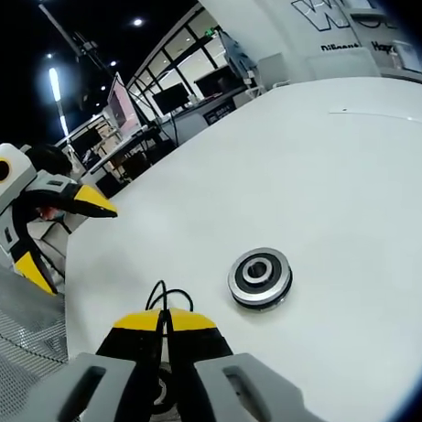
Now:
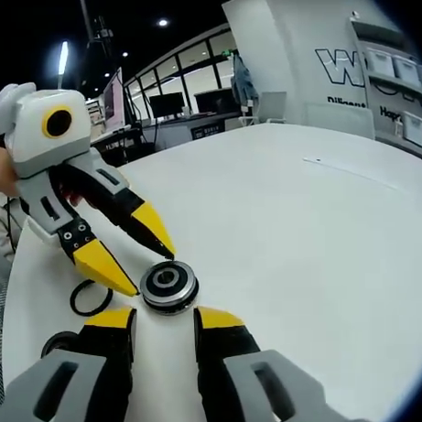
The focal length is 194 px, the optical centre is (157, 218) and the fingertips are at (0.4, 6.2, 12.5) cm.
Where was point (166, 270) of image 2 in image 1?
[256, 261]
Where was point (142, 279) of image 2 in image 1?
[230, 274]
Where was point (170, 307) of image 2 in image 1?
[266, 301]
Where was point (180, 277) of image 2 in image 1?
[274, 269]
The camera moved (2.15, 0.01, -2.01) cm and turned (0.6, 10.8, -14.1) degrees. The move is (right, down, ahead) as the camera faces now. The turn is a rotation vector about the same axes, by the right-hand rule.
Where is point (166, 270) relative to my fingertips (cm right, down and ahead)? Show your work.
In image 1: (256, 261)
Lens distortion: too large to triangulate
Depth by eye ≈ 14.0 cm
Right of the camera ≈ 0.6 cm
Down from the camera ≈ 3.9 cm
From the fingertips = (right, down, depth) - fingertips = (0.6, 3.9, 14.0) - (0.4, 6.2, 12.5) = (0.2, -2.3, 1.5) cm
Would the fingertips close on that exact spot? no
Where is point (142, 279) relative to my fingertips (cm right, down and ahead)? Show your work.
In image 1: (230, 274)
Lens distortion: too large to triangulate
Depth by eye ≈ 14.3 cm
Right of the camera ≈ -1.2 cm
Down from the camera ≈ 4.7 cm
From the fingertips = (right, down, depth) - fingertips = (-1.2, 4.7, 14.3) - (0.4, 6.2, 12.5) = (-1.6, -1.5, 1.8) cm
Would the fingertips close on that exact spot? no
